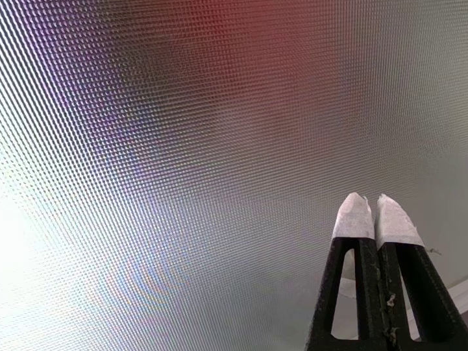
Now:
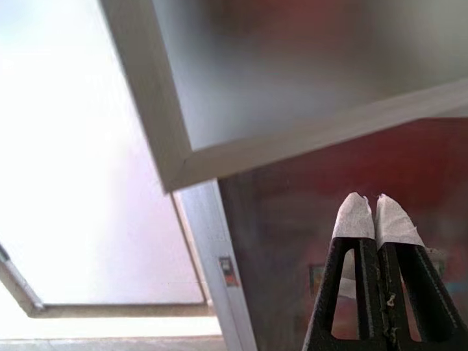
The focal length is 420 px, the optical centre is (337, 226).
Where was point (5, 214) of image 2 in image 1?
out of view
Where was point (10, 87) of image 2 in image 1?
out of view
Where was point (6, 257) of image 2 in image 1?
out of view
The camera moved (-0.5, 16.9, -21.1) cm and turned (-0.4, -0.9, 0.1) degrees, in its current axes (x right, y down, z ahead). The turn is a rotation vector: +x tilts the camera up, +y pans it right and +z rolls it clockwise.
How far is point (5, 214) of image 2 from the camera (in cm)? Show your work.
In image 1: out of view, so can't triangulate
Depth by eye ≈ 102.1 cm
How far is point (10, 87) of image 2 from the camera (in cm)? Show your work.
In image 1: out of view, so can't triangulate
Depth by eye ≈ 81.5 cm
